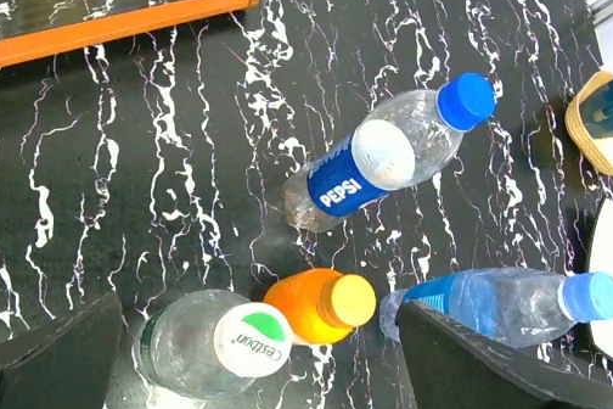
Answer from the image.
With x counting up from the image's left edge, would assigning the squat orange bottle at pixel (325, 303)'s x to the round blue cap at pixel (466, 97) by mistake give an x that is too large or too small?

Too small

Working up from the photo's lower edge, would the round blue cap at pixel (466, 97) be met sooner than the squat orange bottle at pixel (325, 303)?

No

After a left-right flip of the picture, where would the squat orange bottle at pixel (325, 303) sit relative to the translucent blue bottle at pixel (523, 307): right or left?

Right

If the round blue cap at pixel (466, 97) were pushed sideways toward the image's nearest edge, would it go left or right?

Right

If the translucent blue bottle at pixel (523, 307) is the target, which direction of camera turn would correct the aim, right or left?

Right

